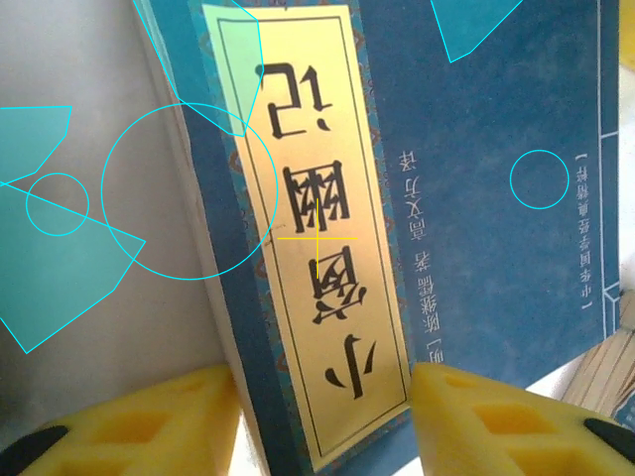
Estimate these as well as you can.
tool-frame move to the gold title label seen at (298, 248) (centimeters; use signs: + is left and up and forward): 1, 4, 0
